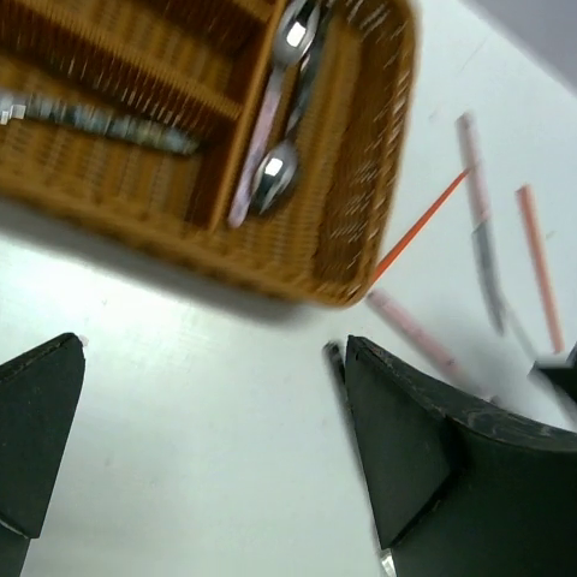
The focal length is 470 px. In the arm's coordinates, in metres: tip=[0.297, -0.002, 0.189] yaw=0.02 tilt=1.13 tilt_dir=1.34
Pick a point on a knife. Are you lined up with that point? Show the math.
Knife: at (33, 108)
Going straight down, the gripper lands at: (97, 363)
Error right in the picture ≈ -0.053 m
Error up in the picture ≈ 0.159 m
Picture right, in the arm's axes = (cos(yaw), sin(yaw)) = (cos(0.02), sin(0.02)) = (1.000, 0.020)
Picture up, in the arm's axes = (-sin(yaw), cos(yaw)) = (-0.020, 1.000)
Move = error right × picture right + error up × picture up = -0.053 × (1.000, 0.020) + 0.159 × (-0.020, 1.000) = (-0.056, 0.158) m
Goal = tip + move = (0.297, -0.002) + (-0.056, 0.158) = (0.241, 0.156) m
Distance to move = √((-0.056)² + 0.158²) = 0.168 m
Lined up (within 0.02 m)? 0.168 ≥ 0.02, so no
